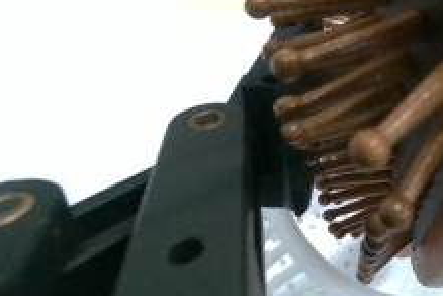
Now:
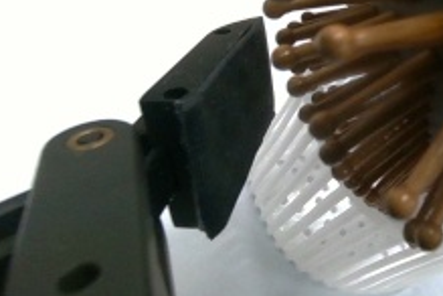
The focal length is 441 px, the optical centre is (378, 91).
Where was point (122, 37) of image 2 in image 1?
[86, 82]
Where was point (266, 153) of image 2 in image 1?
hidden
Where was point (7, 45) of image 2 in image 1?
out of view
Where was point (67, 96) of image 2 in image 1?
[23, 137]
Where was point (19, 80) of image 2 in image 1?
out of view
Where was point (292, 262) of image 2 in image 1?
out of view
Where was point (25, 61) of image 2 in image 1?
out of view
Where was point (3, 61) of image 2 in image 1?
out of view
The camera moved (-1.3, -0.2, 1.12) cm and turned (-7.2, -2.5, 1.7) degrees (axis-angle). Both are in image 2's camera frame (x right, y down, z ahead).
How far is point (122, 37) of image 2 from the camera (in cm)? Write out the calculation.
Match in image 1: (86, 82)
Lens distortion: small
With the camera's turn undone = (86, 82) rotated by (7.2, 2.5, -1.7) degrees = (109, 35)
Disparity in x = 109 - 122 = -13 px
Pixels from centre = 109 - 378 = -269 px
Depth = (focal length * move right - pixels from centre * move ahead) / disparity = (441 * (-1.3) - (-269) * 1.12) / (-13) = (-573.3 - (-301.28)) / (-13) = -272.02 / (-13) = 20.9 cm
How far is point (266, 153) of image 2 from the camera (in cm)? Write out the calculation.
Match in image 1: hidden, so can't triangulate
Depth by eye ~ 17.9 cm
